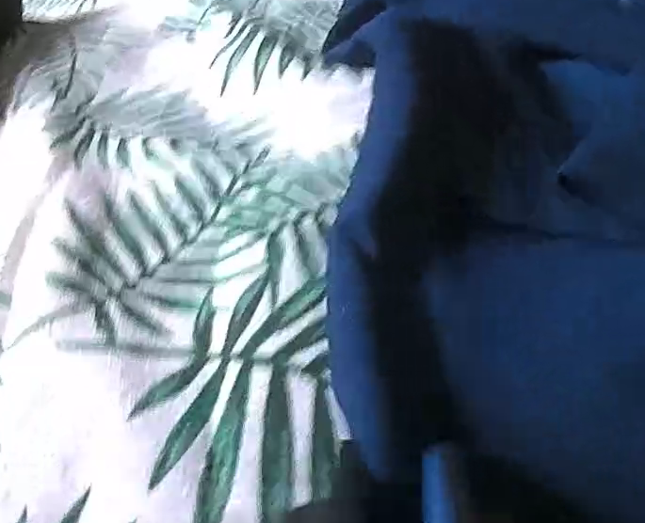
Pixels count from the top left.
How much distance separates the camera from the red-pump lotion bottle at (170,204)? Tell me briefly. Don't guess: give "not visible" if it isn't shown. not visible
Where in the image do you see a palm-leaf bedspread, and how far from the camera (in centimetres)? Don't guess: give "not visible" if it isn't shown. (106,269), 17.4 cm
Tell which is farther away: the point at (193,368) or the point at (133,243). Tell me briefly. It's the point at (133,243).
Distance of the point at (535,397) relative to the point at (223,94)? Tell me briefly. approx 18.9 cm
